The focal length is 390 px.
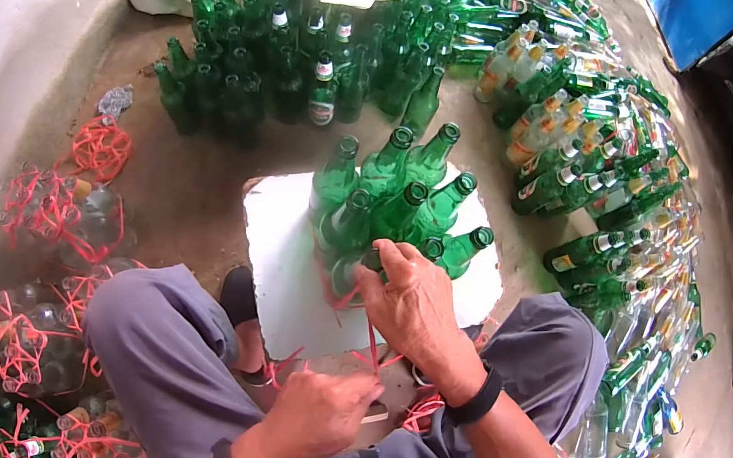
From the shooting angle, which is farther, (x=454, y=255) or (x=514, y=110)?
(x=514, y=110)

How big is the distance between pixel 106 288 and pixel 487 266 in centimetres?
63.5

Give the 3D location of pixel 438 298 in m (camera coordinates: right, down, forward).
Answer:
(0.068, 0.064, 0.354)

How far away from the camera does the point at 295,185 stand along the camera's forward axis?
69.2 cm

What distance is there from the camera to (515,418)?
0.319 meters

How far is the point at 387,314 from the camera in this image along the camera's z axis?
0.348 m

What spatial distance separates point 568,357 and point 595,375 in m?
0.055

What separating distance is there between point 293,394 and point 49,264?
2.508ft

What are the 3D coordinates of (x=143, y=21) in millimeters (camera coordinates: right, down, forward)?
(-685, -700, 961)

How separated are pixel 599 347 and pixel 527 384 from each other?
10.4 centimetres

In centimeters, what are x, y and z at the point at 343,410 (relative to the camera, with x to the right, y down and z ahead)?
(-1.7, 15.5, 30.6)

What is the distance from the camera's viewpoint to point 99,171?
0.814m

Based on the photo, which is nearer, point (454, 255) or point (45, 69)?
point (454, 255)

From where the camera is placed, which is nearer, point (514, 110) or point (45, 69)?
point (45, 69)

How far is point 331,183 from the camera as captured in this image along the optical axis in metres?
0.528

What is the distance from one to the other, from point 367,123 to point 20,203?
843mm

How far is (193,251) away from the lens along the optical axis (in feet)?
2.675

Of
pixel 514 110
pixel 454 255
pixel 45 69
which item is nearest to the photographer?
pixel 454 255

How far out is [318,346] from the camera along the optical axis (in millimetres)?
623

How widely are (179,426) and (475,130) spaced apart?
3.328 feet

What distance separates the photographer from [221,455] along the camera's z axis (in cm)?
29.7

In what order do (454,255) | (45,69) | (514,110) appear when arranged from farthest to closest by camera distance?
(514,110) > (45,69) > (454,255)

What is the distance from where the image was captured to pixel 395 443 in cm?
45.6
